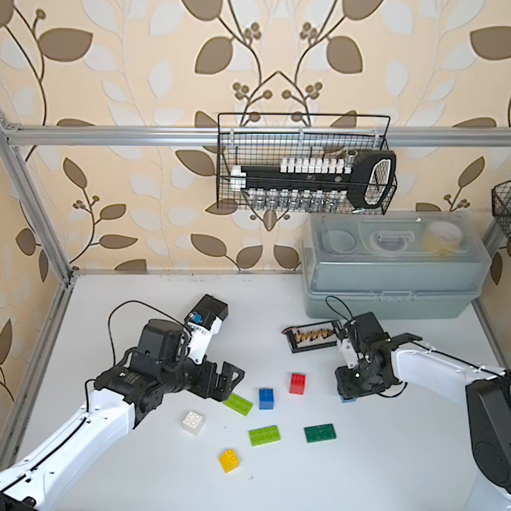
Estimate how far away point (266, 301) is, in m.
1.155
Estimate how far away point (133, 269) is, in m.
1.267
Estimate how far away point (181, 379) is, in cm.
69.8
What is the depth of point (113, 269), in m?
1.269
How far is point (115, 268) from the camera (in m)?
1.268
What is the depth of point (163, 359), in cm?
65.3
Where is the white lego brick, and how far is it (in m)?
(192, 422), 0.904 m
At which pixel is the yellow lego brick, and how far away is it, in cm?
(228, 457), 86.9 cm
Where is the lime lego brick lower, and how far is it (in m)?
(264, 435), 0.916 m
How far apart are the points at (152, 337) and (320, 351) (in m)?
0.540
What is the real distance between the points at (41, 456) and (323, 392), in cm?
65.6
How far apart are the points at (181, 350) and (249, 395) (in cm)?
34.7
